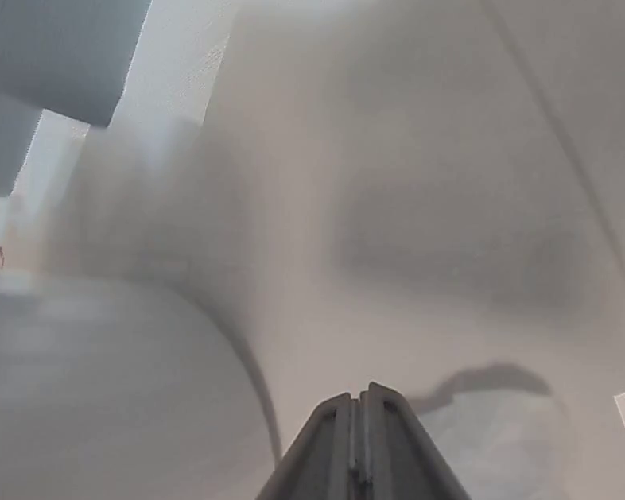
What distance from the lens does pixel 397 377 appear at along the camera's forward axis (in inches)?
6.57

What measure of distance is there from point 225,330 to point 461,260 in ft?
0.43

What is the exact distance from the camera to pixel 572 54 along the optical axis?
0.13 m

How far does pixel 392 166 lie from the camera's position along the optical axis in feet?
0.56

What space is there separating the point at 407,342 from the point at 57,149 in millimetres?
369

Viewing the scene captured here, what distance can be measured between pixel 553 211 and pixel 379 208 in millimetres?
71

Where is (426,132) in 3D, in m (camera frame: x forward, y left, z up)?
(0.161, -0.047, 0.048)

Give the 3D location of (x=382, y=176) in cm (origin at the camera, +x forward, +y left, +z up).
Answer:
(17.2, -3.0, 3.1)

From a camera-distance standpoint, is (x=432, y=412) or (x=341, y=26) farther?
(x=341, y=26)

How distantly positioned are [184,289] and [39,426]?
13.5cm

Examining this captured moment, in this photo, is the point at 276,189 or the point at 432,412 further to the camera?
the point at 276,189

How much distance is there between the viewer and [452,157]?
15.5cm

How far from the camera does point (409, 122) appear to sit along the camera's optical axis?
16.5cm

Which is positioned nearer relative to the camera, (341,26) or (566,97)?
(566,97)

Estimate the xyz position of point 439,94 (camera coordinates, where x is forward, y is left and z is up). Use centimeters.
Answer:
(15.7, -5.2, 6.4)

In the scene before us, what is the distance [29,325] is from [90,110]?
0.16 metres

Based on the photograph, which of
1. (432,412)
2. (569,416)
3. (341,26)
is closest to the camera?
(569,416)

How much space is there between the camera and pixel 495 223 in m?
0.14

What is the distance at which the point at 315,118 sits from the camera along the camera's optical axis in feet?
0.63

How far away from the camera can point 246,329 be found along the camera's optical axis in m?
0.21

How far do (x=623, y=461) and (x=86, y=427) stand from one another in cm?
18.4

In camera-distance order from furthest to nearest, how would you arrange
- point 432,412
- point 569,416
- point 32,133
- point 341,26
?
point 32,133 > point 341,26 > point 432,412 > point 569,416

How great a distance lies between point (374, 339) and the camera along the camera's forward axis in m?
0.17
